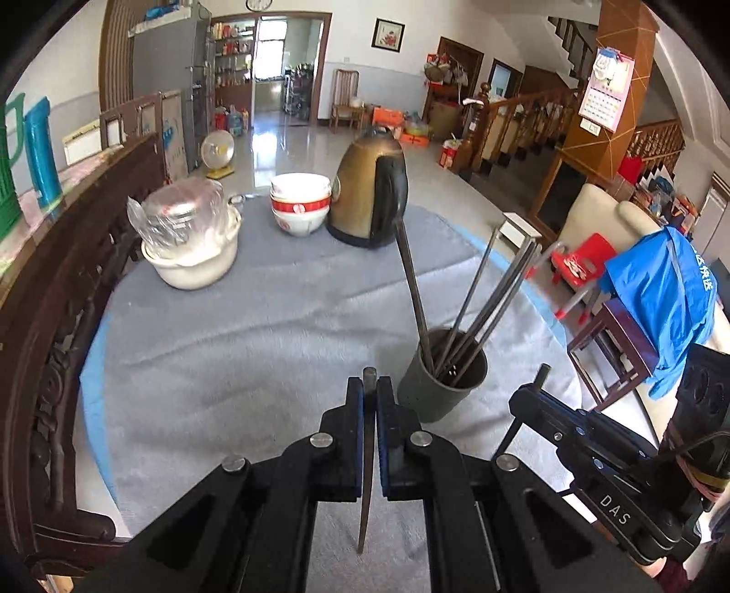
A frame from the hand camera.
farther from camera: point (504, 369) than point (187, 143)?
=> no
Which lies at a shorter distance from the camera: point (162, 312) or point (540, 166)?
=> point (162, 312)
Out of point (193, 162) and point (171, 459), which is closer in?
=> point (171, 459)
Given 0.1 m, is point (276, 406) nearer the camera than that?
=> no
